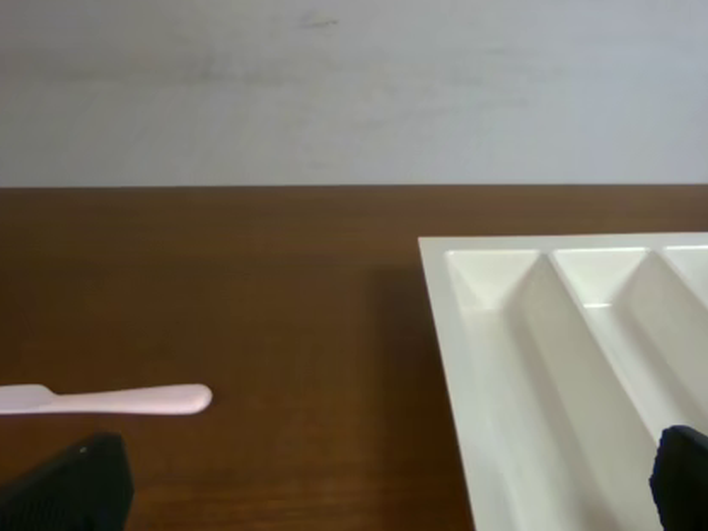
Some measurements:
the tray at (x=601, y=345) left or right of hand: right
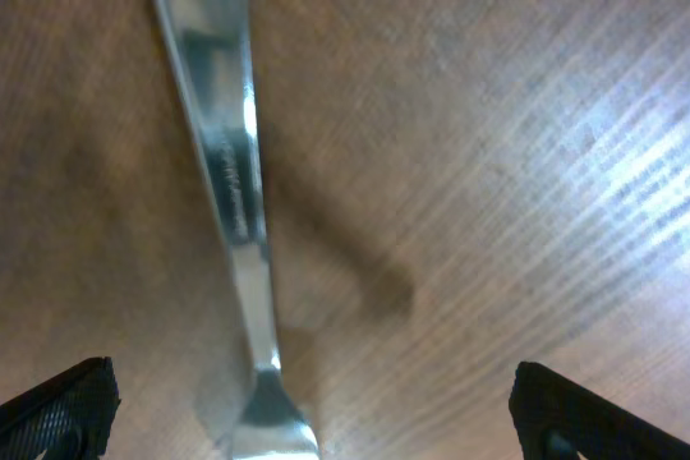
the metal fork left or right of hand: left
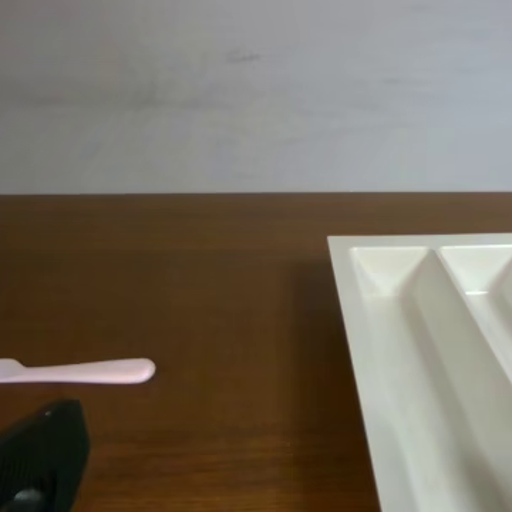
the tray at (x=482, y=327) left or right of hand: right
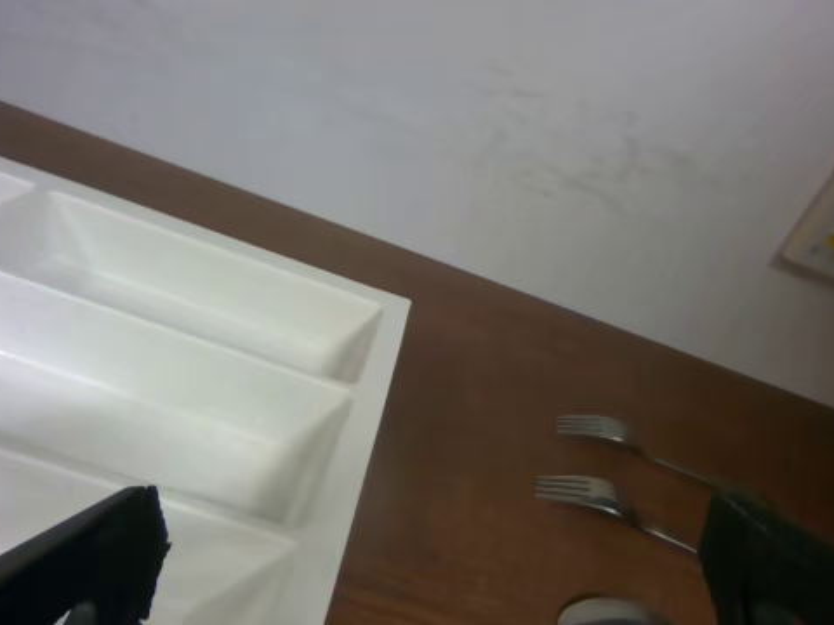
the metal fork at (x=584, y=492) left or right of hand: right
